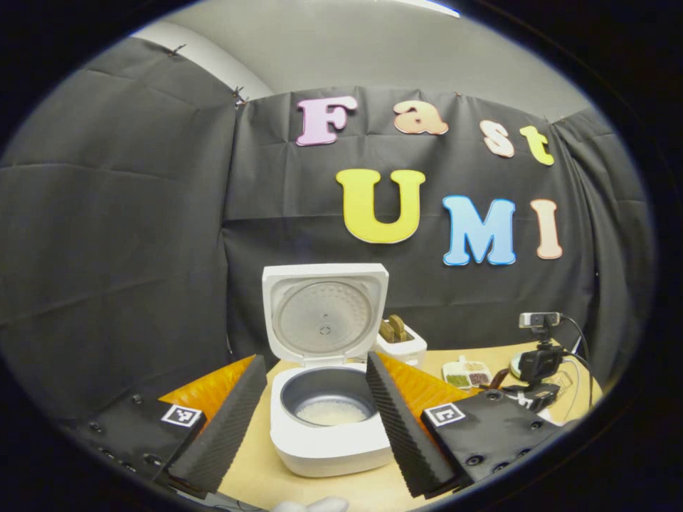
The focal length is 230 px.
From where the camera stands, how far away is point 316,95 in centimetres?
96.5

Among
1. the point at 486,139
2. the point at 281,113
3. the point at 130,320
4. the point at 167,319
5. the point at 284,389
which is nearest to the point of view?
the point at 284,389

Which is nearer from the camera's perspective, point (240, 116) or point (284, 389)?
point (284, 389)

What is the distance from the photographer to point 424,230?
35.81 inches

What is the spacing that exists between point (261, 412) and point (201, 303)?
58.5 cm

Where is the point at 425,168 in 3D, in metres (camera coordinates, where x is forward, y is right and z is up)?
(0.893, 0.379, 0.434)

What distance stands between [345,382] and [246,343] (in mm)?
700

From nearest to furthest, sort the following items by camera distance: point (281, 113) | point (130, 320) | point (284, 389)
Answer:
point (284, 389) < point (130, 320) < point (281, 113)

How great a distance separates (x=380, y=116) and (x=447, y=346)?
1.291 meters

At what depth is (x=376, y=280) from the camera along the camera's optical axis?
1.573 feet

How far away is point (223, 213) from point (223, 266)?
0.298 meters

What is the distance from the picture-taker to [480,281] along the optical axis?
2.895 ft

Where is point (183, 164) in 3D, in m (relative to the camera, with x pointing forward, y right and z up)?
(0.705, -0.641, 0.443)

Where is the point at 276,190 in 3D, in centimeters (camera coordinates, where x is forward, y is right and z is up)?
(97.0, -29.2, 34.1)

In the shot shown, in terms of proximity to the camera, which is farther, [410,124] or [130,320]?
[410,124]

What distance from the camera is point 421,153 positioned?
892 mm

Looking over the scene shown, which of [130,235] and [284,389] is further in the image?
[130,235]

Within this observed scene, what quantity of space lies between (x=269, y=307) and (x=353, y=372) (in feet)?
0.942

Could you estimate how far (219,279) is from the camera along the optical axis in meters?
0.911

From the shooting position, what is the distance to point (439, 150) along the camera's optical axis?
87.8 centimetres

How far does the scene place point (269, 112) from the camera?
98.7 centimetres

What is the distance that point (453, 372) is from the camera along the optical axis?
2.070ft

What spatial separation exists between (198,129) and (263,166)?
40.3 centimetres
